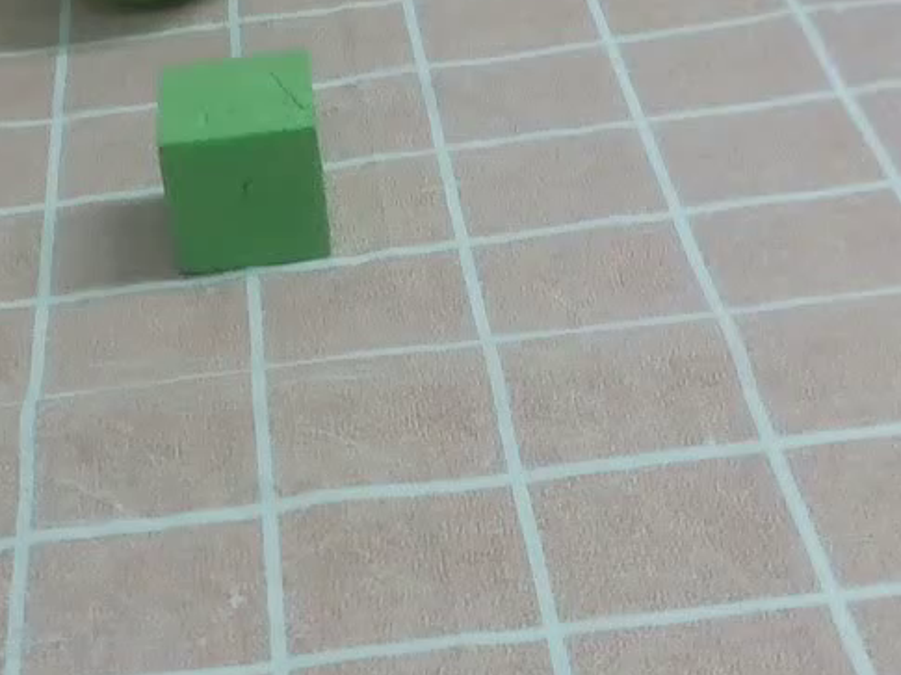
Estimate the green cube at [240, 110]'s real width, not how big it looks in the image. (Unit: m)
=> The green cube at [240, 110] measures 0.034 m across.
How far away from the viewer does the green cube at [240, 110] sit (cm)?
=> The z-distance from the camera to the green cube at [240, 110] is 37.5 cm.
